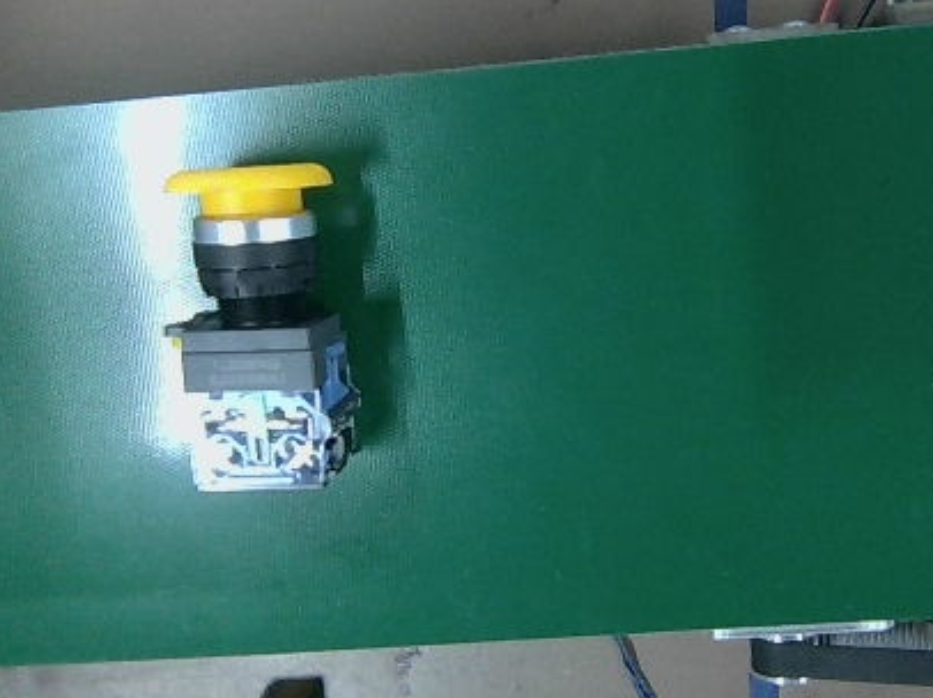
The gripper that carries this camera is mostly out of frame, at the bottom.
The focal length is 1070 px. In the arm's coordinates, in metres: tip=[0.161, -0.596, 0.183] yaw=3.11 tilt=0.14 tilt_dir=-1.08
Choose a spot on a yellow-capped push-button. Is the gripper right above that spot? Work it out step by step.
Yellow-capped push-button: pixel (233, 191)
Going straight down, the gripper lands at: (647, 538)
Error right in the image ≈ -0.097 m
Error up in the image ≈ 0.090 m
Image right, in the arm's axes = (cos(yaw), sin(yaw)) = (cos(3.11), sin(3.11)) = (-1.000, 0.032)
Image up, in the arm's axes = (-sin(yaw), cos(yaw)) = (-0.032, -1.000)
Move = error right × image right + error up × image up = -0.097 × (-1.000, 0.032) + 0.090 × (-0.032, -1.000) = (0.094, -0.093) m
New position = tip + move = (0.161, -0.596) + (0.094, -0.093) = (0.255, -0.689) m
Length of the move = √(0.094² + (-0.093)²) = 0.132 m
Lined up (within 0.02 m)? 0.132 ≥ 0.02, so no
